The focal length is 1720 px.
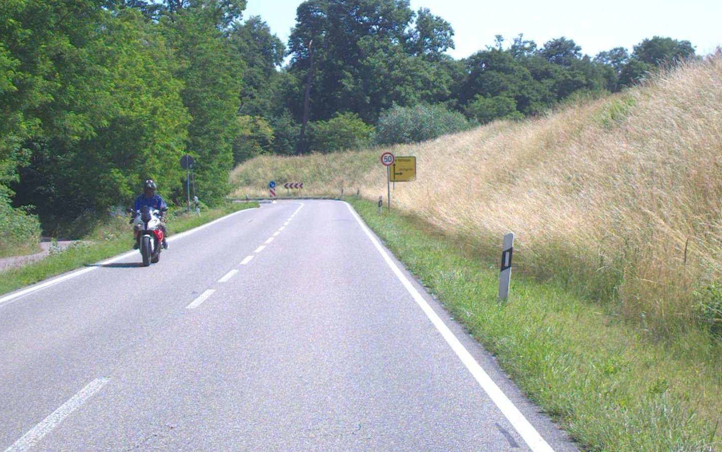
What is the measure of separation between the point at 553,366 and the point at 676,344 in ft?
9.35

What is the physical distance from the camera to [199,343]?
16329 mm

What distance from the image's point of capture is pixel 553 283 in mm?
24054

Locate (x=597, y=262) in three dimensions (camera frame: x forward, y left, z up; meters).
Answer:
(24.38, -3.35, -0.51)

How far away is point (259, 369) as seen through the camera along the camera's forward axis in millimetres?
14274

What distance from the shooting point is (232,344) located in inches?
641

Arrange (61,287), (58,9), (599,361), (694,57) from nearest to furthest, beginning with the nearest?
1. (599,361)
2. (61,287)
3. (694,57)
4. (58,9)

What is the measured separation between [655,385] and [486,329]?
18.4 ft

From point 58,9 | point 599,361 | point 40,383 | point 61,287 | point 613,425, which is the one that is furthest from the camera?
point 58,9

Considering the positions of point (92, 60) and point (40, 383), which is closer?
point (40, 383)

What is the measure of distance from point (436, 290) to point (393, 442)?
14.4m

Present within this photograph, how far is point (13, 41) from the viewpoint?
1773 inches

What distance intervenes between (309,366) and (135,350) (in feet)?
6.83

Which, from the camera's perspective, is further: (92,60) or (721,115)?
(92,60)

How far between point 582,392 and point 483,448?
1857 mm

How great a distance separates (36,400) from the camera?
12.0 m

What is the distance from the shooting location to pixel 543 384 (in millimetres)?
12813

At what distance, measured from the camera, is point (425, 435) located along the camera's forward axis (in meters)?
10.7

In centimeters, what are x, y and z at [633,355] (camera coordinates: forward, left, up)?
(1472, -232, -110)

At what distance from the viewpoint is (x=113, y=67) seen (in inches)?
1993

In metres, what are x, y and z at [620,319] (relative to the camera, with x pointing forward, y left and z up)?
(18.58, -2.80, -0.99)

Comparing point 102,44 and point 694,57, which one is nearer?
point 694,57

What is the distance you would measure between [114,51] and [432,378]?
38.0m
